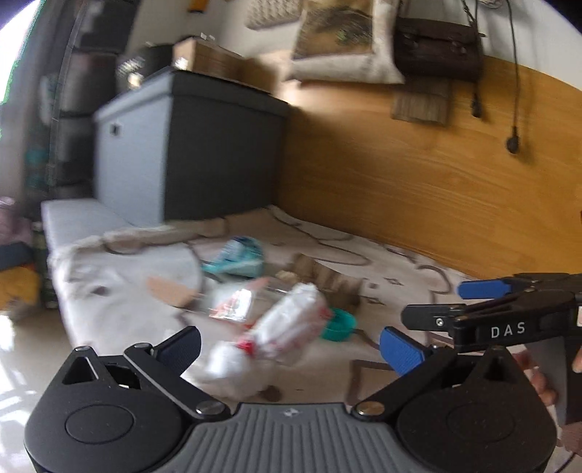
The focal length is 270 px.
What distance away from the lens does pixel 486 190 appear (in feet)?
1.47

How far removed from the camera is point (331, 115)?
2.010 feet

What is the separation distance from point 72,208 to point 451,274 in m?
1.13

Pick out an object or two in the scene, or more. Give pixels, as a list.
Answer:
- crumpled clear plastic bottle (287, 327)

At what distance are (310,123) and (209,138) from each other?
0.28 metres

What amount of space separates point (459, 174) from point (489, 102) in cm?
18.8

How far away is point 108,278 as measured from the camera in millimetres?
327

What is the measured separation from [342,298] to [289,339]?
14.4 centimetres

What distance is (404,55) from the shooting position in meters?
0.39

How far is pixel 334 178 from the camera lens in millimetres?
656

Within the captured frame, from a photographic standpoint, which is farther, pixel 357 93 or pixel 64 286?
pixel 357 93

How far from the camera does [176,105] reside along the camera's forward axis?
0.43 m

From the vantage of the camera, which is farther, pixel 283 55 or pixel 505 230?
pixel 283 55

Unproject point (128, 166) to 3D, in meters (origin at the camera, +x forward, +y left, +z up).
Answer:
(0.581, 0.418, 0.256)

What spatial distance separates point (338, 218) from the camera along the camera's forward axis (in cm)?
67.5

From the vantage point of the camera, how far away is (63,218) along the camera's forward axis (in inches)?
23.18

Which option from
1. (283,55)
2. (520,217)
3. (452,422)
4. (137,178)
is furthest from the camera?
(283,55)

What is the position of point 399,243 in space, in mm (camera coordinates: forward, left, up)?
(599, -255, 50)
